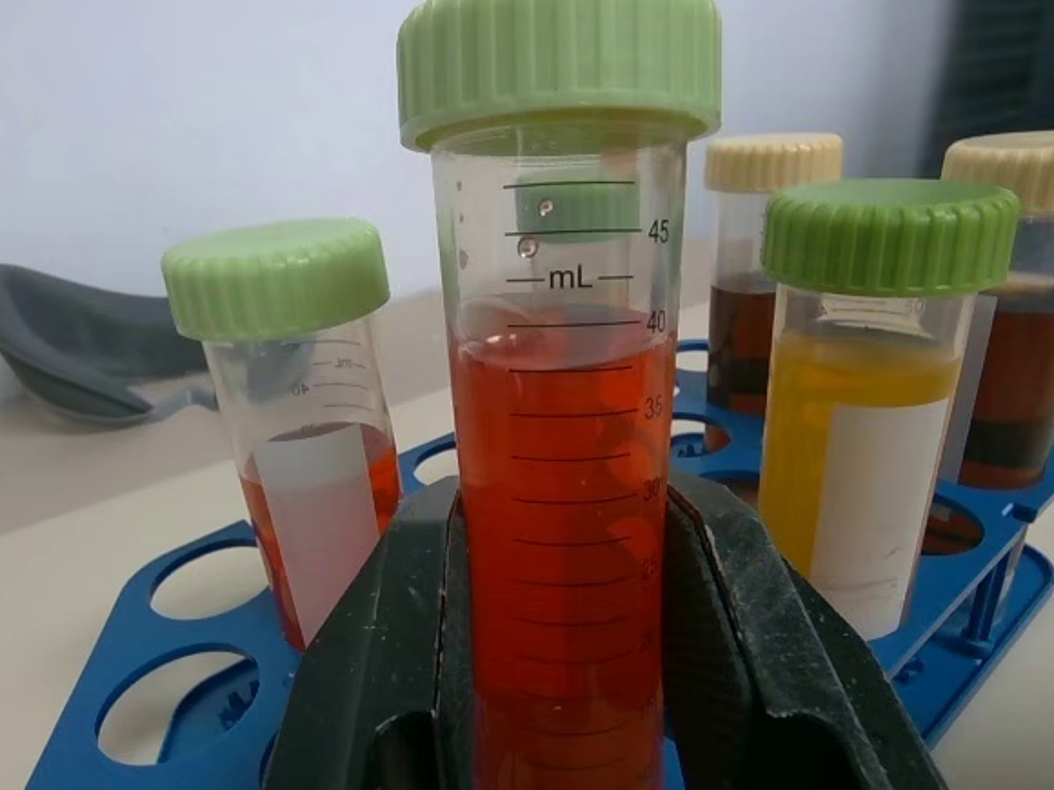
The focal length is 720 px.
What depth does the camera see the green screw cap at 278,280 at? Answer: 109 millimetres
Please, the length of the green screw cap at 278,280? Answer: 34 millimetres
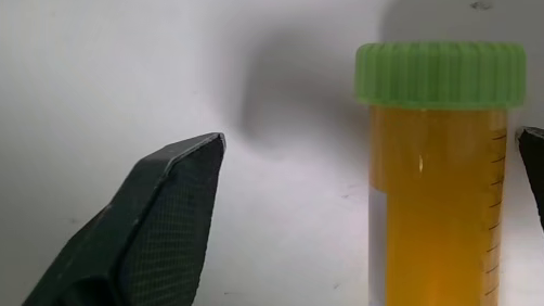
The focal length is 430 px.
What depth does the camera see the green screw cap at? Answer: 81 millimetres
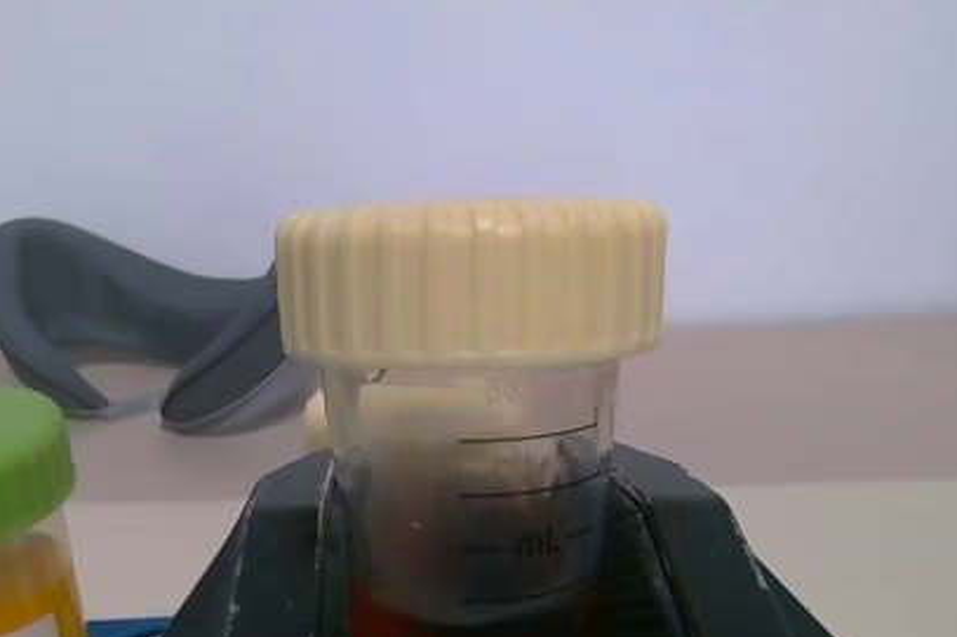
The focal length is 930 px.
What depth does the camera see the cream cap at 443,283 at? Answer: 69 millimetres
